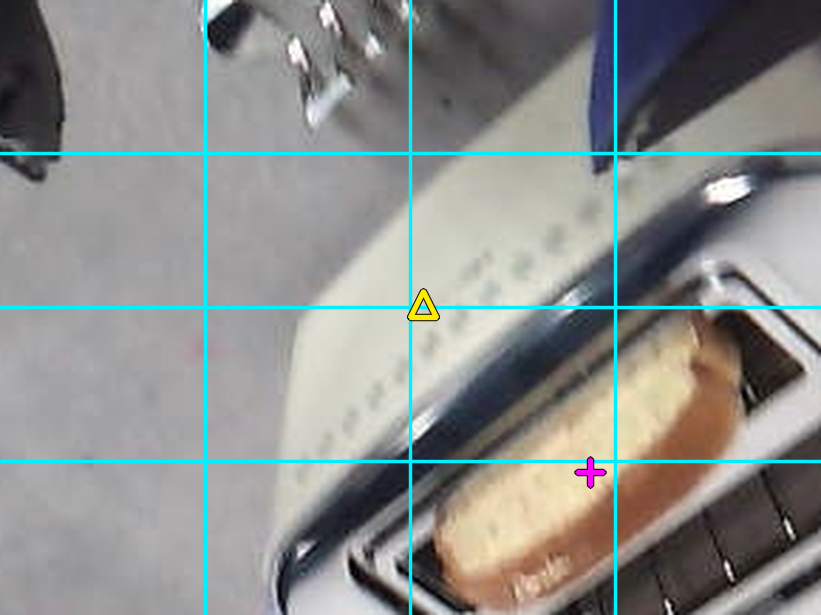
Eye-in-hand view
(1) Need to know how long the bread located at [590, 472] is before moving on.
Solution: 0.105 metres.
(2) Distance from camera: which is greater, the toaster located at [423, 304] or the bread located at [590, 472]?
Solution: The toaster.
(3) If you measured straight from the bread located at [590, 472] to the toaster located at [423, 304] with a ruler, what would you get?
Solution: 0.108 metres.
